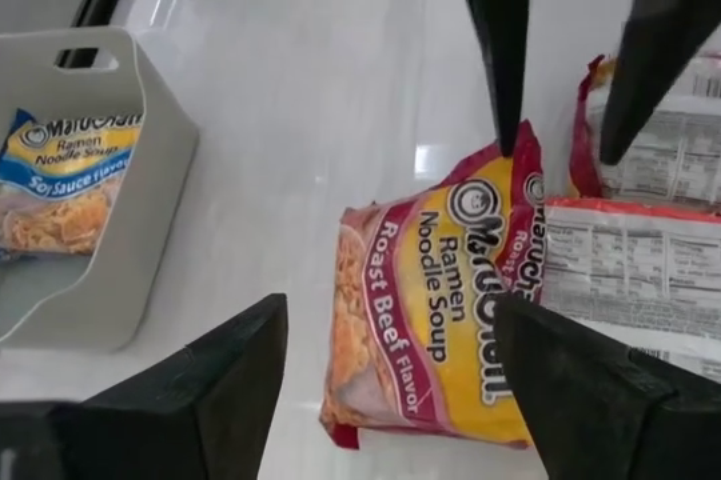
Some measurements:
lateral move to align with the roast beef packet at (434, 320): right by 1 inch
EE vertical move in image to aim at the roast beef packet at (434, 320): down
